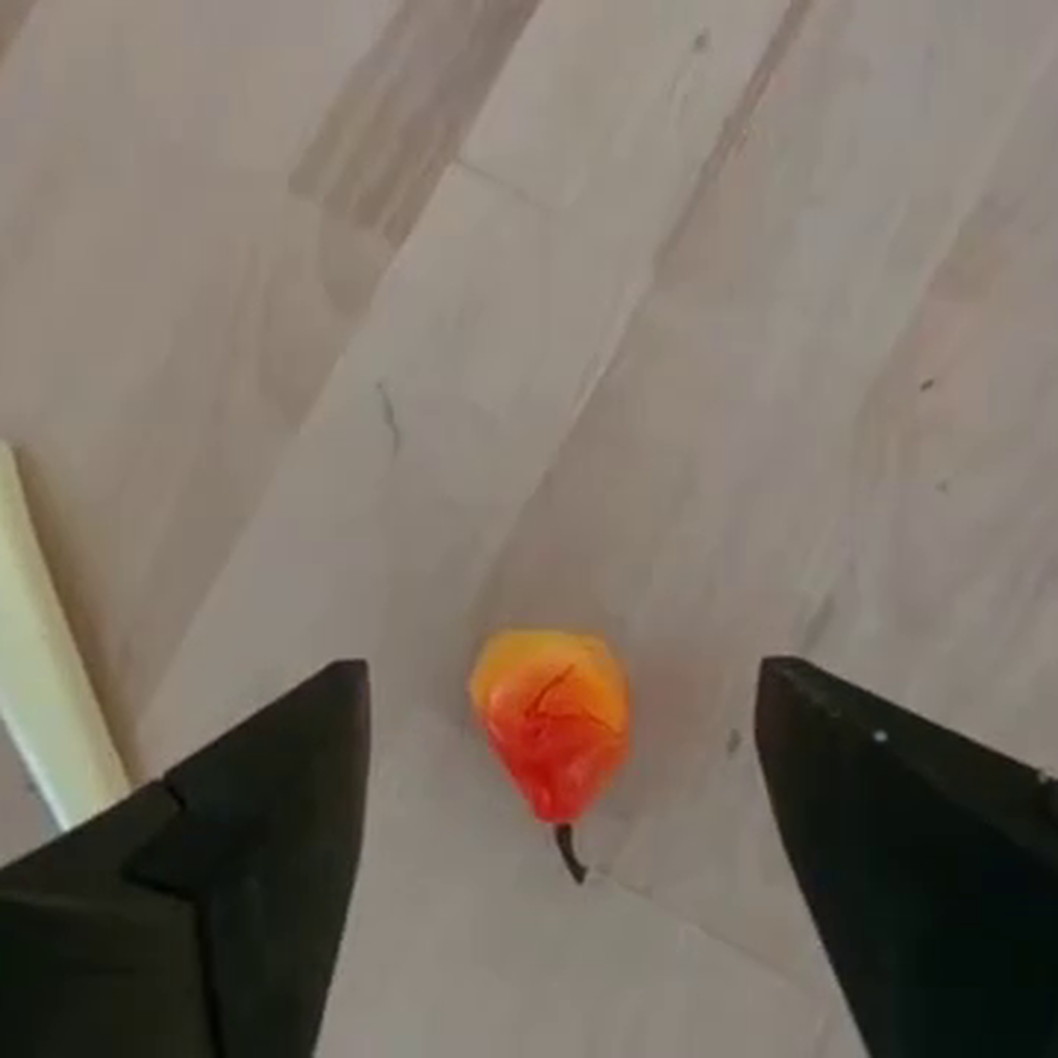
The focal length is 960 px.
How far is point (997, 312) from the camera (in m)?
0.183
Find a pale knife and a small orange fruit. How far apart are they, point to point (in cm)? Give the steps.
Pale knife: pixel (19, 636), depth ≈ 18.2 cm
Small orange fruit: pixel (551, 721), depth ≈ 16.5 cm
Difference in the image plane ≈ 10.2 cm
Depth difference = 18.2 − 16.5 = 1.7 cm
Distance = √(difference in the image plane² + depth difference²) = √(10.2² + 1.7²) = 10.3 cm
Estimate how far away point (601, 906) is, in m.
0.186
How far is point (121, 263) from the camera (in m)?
0.196
